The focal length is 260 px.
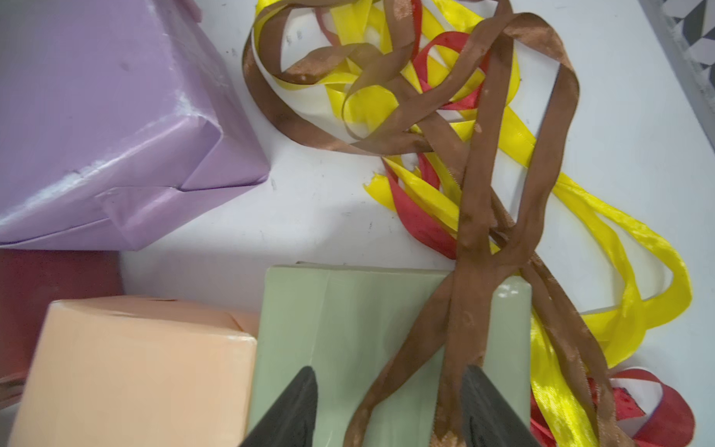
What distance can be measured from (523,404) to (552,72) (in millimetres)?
228

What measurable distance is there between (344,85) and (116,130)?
143mm

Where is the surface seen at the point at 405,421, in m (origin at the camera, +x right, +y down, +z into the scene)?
(0.022, 0.084, 0.114)

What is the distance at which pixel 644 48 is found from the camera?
0.655 feet

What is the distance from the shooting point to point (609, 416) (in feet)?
0.45

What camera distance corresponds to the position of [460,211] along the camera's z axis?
167mm

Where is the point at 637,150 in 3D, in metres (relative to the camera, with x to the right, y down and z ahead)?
(0.211, -0.051, 0.184)

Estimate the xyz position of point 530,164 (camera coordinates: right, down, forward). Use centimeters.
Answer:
(12.9, -4.1, 18.7)

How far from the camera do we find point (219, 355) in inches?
5.30

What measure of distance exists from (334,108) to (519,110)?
0.15m

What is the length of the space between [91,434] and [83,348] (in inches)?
1.60

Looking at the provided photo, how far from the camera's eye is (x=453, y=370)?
0.11m

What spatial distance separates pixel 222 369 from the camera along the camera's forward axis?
13.3cm

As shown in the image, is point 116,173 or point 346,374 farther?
point 116,173

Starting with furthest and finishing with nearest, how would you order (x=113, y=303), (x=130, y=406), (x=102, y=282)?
(x=102, y=282), (x=113, y=303), (x=130, y=406)

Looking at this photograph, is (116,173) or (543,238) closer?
(116,173)

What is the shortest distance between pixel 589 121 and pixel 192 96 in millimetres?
273

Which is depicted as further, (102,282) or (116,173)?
(102,282)

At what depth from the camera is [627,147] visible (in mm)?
186

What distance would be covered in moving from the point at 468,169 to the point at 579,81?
0.13 metres

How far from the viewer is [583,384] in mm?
143

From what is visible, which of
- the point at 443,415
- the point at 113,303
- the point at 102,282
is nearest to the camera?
the point at 443,415

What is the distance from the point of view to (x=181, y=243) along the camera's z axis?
219mm
